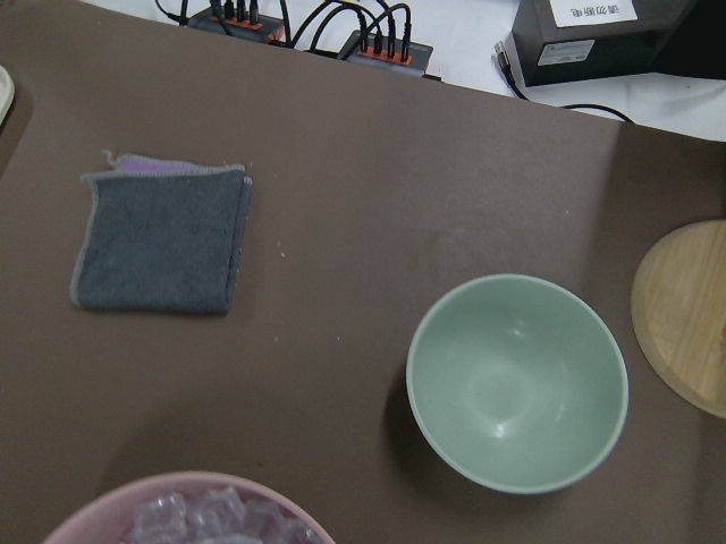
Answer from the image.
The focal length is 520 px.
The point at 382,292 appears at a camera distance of 0.40 m.
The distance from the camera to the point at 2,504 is 0.37 m.
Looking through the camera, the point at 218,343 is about 0.40 m away.
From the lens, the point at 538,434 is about 0.36 m away.
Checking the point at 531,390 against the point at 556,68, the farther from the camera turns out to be the point at 556,68.
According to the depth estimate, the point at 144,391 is 0.39 m from the camera.
